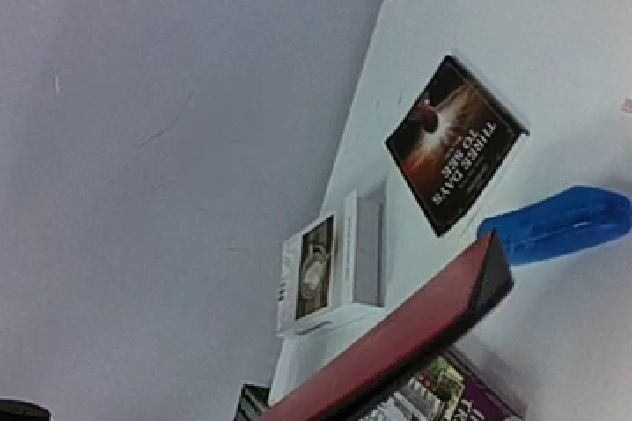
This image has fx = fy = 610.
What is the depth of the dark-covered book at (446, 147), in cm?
70.9
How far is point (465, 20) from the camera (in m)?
0.774
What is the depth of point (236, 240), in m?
0.924
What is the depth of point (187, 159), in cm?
88.3
